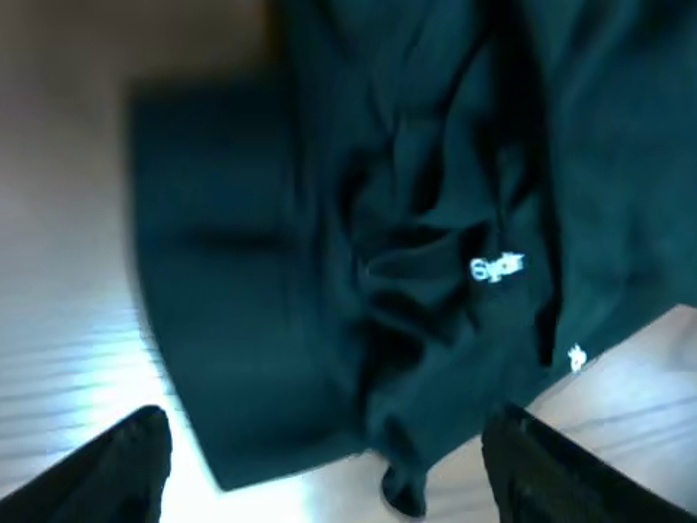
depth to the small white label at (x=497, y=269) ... 21 cm
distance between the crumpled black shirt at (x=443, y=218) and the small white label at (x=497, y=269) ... 4 cm
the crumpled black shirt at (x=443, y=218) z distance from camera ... 20 cm
